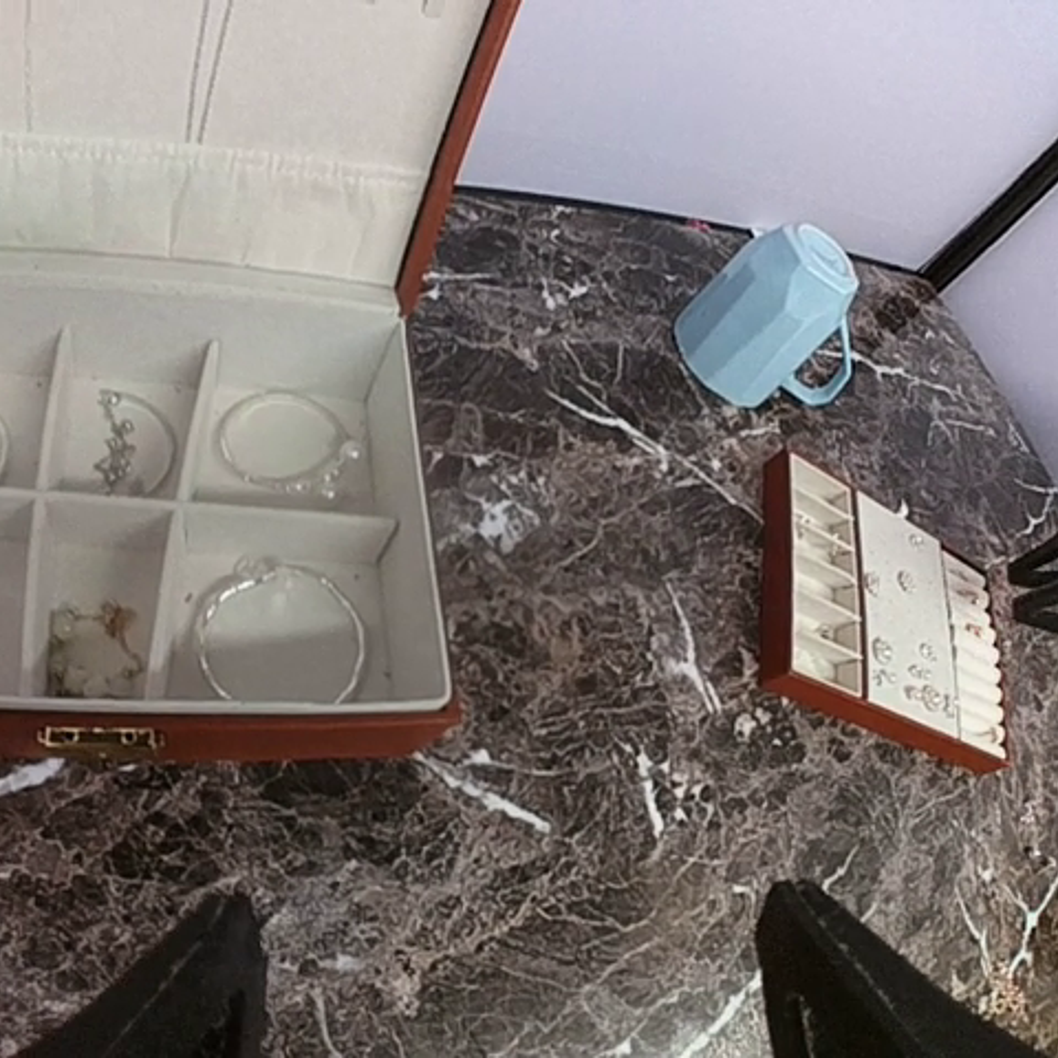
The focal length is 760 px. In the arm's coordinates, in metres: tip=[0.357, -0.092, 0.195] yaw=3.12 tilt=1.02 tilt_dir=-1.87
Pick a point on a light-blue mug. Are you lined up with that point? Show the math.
Light-blue mug: pixel (776, 303)
Going straight down, the gripper lands at: (298, 934)
Error right in the image ≈ 0.221 m
Error up in the image ≈ 0.328 m
Image right, in the arm's axes = (cos(yaw), sin(yaw)) = (cos(3.12), sin(3.12)) = (-1.000, 0.022)
Image up, in the arm's axes = (-sin(yaw), cos(yaw)) = (-0.022, -1.000)
Move = error right × image right + error up × image up = 0.221 × (-1.000, 0.022) + 0.328 × (-0.022, -1.000) = (-0.228, -0.323) m
Target = tip + move = (0.357, -0.092) + (-0.228, -0.323) = (0.129, -0.415) m
Length of the move = √((-0.228)² + (-0.323)²) = 0.395 m
Lined up (within 0.02 m)? 0.395 ≥ 0.02, so no
